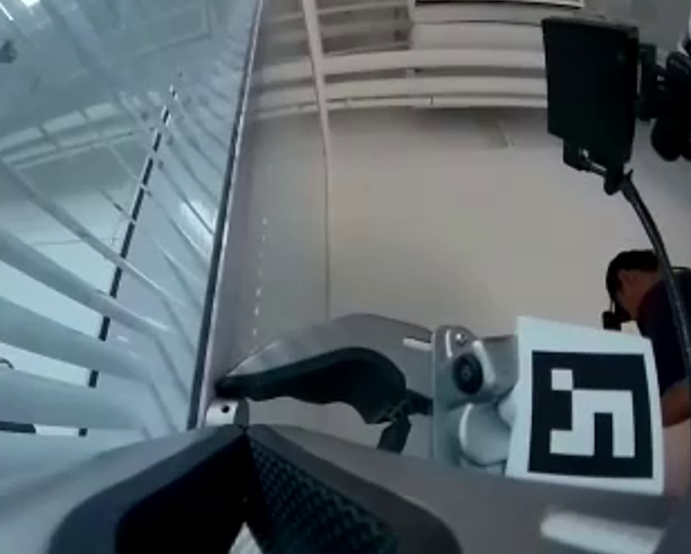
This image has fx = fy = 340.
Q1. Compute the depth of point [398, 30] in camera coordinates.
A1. Roughly 1.26 m

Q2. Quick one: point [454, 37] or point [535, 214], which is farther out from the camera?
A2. Point [535, 214]

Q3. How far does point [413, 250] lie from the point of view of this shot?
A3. Roughly 1.37 m

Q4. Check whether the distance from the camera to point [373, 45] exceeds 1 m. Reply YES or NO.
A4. YES

